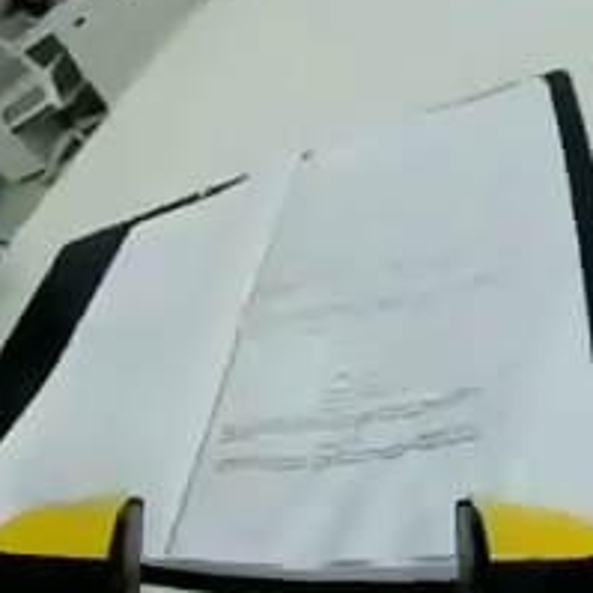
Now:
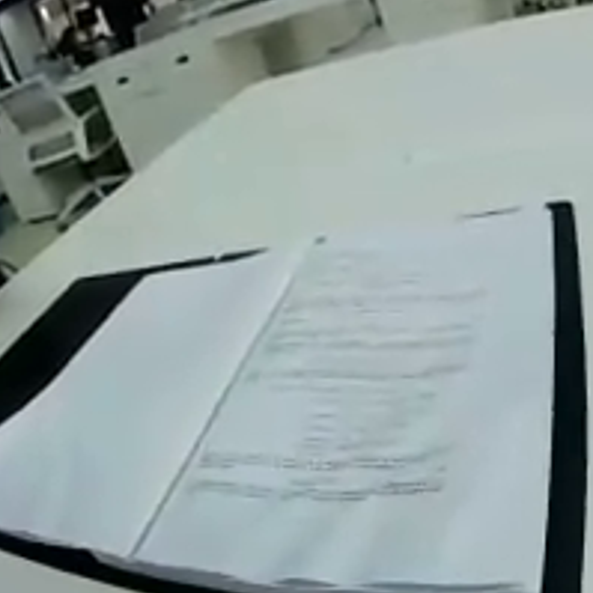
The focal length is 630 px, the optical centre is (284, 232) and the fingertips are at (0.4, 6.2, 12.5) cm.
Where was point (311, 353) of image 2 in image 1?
[317, 288]
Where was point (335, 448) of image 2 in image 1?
[359, 399]
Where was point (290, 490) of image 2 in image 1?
[320, 456]
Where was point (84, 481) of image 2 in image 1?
[106, 475]
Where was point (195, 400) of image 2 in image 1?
[204, 364]
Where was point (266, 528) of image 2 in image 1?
[303, 505]
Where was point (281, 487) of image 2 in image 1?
[310, 454]
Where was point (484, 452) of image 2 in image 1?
[520, 381]
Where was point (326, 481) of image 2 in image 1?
[356, 440]
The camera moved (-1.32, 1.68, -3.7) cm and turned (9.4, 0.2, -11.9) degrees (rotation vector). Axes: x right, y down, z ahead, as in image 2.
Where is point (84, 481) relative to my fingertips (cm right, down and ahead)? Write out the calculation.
Same point in image 1: (106, 475)
Lens distortion: too large to triangulate
Estimated depth ≈ 33.4 cm
Right of the camera ≈ -11.6 cm
Down from the camera ≈ 14.5 cm
From the fingertips = (right, down, depth) − fingertips = (-11.6, 14.5, 33.4) − (0.4, 6.2, 12.5) = (-12.0, 8.3, 20.9) cm
Between the fingers? no
